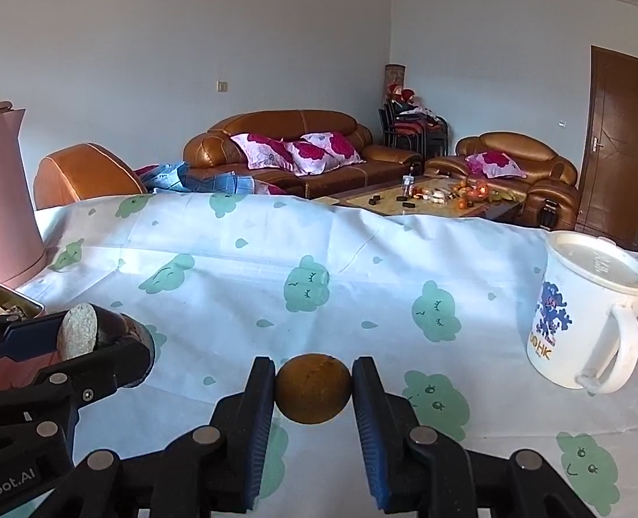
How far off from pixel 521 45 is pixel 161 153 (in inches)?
152.22

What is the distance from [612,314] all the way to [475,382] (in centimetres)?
10.9

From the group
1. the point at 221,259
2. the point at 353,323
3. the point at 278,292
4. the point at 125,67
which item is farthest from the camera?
the point at 125,67

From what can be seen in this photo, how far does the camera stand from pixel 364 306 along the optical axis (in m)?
0.310

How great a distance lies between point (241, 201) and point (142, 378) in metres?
0.279

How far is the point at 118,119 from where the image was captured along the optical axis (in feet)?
6.922

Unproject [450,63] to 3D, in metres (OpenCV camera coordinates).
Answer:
(1.593, -2.370, 3.603)

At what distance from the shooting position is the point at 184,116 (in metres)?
2.492

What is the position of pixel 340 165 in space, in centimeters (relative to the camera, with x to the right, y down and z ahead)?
(17.9, -76.6, 284.4)

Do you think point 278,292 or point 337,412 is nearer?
point 337,412

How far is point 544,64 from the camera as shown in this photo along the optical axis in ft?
9.420

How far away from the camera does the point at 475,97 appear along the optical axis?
3550 mm

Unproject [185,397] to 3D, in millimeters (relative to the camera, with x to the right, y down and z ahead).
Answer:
(-86, 88, 203)

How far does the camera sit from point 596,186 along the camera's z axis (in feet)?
9.598

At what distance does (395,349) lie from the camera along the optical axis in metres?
0.255

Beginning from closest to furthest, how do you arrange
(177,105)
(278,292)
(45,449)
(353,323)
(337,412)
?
(45,449) < (337,412) < (353,323) < (278,292) < (177,105)

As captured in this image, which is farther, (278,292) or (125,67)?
(125,67)

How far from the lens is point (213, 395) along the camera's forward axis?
0.207 m

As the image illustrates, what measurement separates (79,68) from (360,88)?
308.2cm

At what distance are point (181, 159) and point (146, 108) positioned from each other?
1.674 feet

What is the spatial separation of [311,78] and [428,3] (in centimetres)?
202.2

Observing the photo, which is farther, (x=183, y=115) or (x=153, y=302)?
(x=183, y=115)

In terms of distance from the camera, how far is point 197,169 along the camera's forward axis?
2353mm
